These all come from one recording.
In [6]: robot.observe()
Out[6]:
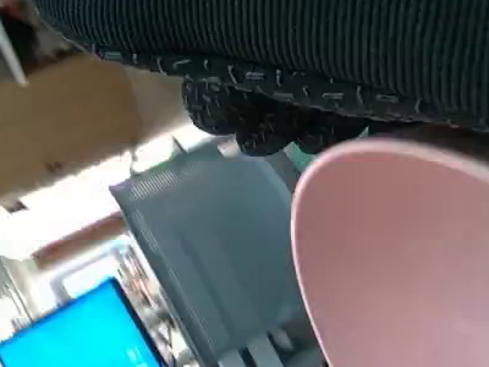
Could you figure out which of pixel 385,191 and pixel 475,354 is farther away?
Pixel 475,354
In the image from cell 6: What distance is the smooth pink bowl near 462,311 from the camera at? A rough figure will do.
12 cm
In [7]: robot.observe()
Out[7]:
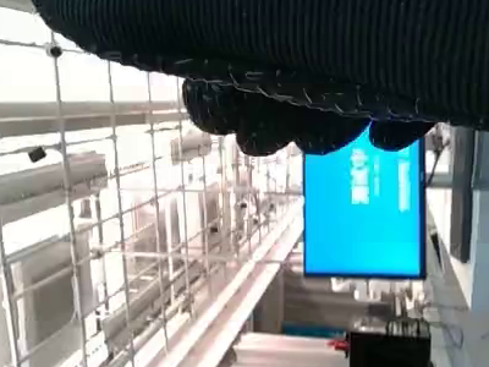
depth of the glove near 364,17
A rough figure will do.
6 cm
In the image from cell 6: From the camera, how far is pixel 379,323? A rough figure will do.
13 cm
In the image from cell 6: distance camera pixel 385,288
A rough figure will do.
12 cm
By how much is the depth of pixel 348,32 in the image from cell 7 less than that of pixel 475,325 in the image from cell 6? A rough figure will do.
7 cm
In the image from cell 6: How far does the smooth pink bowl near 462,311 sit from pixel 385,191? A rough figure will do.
5 cm
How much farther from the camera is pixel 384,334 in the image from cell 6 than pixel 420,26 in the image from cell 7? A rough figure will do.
8 cm
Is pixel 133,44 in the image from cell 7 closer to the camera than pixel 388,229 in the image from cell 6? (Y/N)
Y
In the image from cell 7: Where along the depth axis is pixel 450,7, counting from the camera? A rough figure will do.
5 cm
